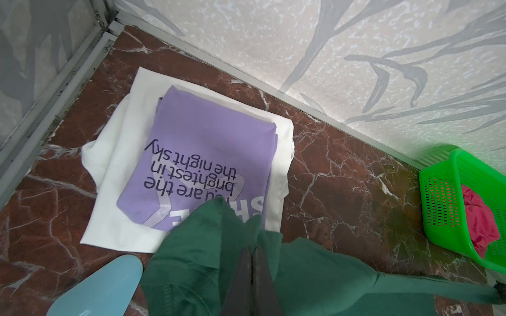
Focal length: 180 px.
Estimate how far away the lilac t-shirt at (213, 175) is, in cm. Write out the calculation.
Real size: about 18.3 cm
Edges: (143, 150), (265, 195)
Size in pixels = sqrt((265 - 143)^2 + (195 - 150)^2) = 130 px
Distance from the camera = focal length * real size / size in pixels = 180 * 18.3 / 130 = 25.3 cm
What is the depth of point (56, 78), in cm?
30.8
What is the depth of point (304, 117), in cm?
42.9
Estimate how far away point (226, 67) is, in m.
0.404
